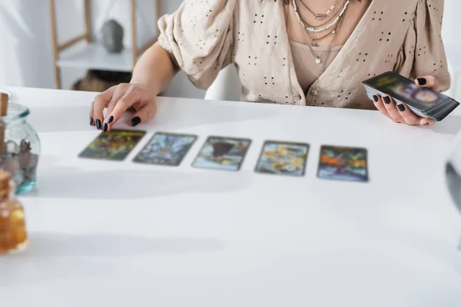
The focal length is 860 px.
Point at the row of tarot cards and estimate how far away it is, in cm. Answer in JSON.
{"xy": [231, 155], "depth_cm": 133.4}
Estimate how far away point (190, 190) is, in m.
1.234
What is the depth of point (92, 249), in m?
1.115
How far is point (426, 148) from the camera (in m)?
1.386
